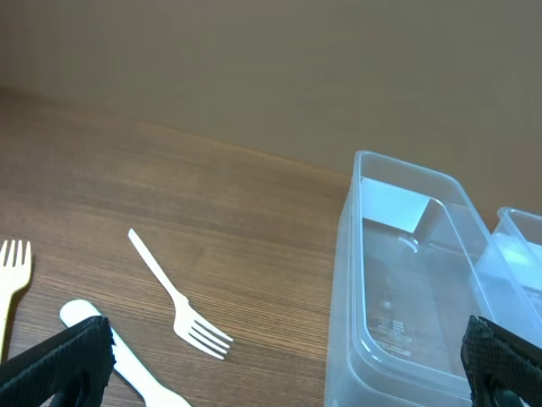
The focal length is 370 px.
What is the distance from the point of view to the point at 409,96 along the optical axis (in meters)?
0.55

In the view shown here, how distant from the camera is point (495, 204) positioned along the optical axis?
0.62m

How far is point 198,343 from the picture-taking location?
0.940ft

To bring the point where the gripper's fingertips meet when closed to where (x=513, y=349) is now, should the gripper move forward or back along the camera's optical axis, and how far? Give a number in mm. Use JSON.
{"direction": "back", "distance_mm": 23}

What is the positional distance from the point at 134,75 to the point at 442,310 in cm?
55.2

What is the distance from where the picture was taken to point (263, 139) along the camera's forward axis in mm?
618

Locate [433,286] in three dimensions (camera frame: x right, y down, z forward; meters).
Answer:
(0.186, 0.095, 0.411)

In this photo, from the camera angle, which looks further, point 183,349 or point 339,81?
point 339,81

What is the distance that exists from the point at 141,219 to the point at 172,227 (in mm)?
34

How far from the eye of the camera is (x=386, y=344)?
12.70 inches

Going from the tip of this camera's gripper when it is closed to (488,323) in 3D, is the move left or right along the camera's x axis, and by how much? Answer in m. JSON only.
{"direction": "right", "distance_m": 0.047}

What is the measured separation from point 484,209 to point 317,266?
404 millimetres

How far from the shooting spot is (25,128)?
0.52 metres

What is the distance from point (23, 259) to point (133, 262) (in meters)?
0.09

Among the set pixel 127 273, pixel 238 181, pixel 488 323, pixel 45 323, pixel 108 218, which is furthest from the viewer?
pixel 238 181

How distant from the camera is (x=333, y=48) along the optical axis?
0.53m

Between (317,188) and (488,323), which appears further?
(317,188)

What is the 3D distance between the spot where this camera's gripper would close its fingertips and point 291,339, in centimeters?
22.7

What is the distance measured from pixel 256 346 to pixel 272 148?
39.0 cm

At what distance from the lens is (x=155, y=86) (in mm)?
598

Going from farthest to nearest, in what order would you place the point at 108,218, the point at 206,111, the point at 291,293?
the point at 206,111 > the point at 108,218 > the point at 291,293

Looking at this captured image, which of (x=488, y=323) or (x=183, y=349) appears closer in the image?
(x=488, y=323)

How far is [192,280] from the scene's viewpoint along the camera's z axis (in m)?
0.34

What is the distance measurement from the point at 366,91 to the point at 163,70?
1.046 feet

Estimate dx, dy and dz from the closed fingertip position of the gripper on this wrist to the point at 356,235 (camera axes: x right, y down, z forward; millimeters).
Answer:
(61, -10, 182)

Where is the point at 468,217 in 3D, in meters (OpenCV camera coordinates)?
(0.223, 0.016, 0.402)

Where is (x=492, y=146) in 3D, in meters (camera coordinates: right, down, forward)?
(0.359, -0.092, 0.572)
